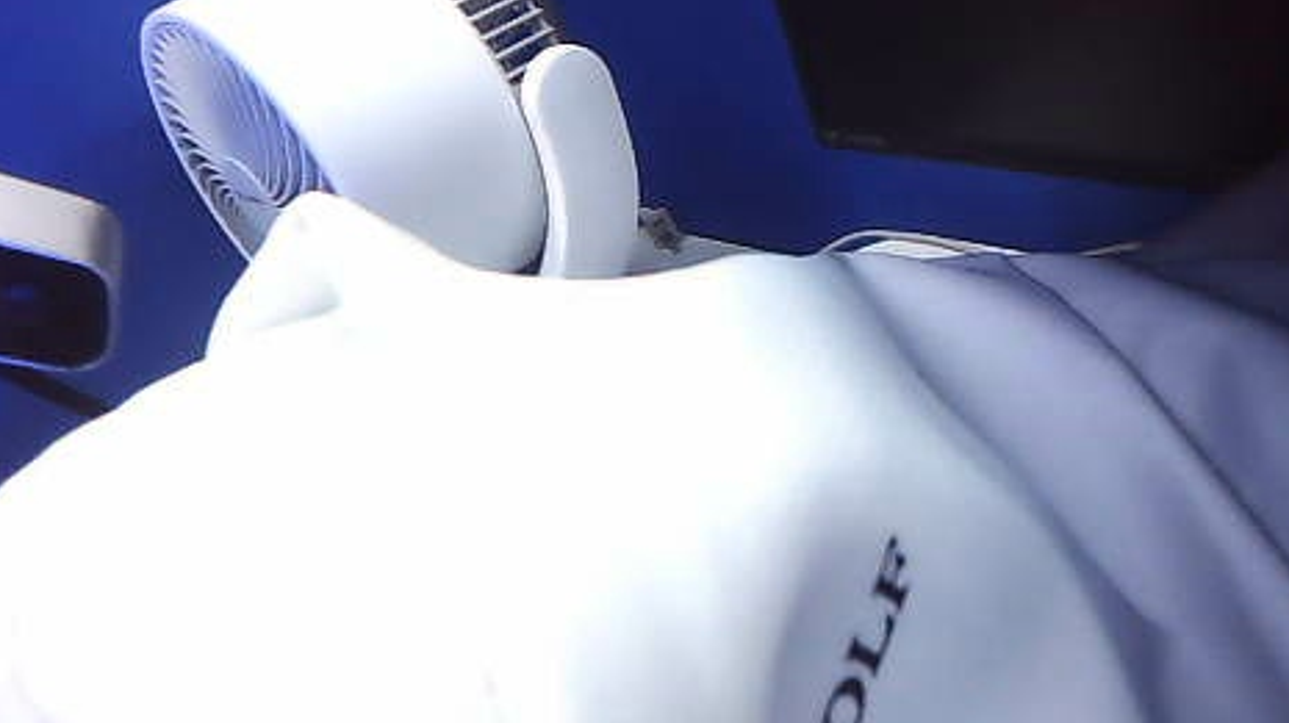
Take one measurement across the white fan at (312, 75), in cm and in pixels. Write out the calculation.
Actual span ≈ 23.9 cm
Edge pixels: (146, 66), (616, 94)
Apparent span = sqrt((616 - 146)^2 + (94 - 66)^2) = 471 px
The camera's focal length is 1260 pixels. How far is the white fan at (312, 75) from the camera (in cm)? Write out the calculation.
Distance from the camera = focal length * actual span / apparent span = 1260 * 23.9 / 471 = 63.9 cm
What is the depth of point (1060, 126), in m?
0.46
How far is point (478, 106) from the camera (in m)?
0.63
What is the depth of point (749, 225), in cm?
92.2
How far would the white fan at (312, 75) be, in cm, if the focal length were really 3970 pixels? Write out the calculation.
Distance from the camera = focal length * actual span / apparent span = 3970 * 23.9 / 471 = 201.5 cm
